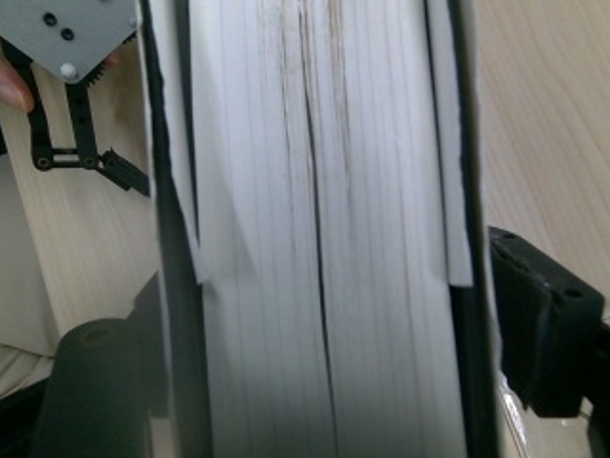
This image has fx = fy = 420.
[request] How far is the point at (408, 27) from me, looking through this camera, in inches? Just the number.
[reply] 3.2
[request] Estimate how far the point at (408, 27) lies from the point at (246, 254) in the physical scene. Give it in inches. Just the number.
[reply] 2.2
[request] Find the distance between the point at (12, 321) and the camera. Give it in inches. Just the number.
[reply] 14.2
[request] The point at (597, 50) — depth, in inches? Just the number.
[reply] 10.5
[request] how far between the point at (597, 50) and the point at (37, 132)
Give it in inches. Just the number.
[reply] 13.5
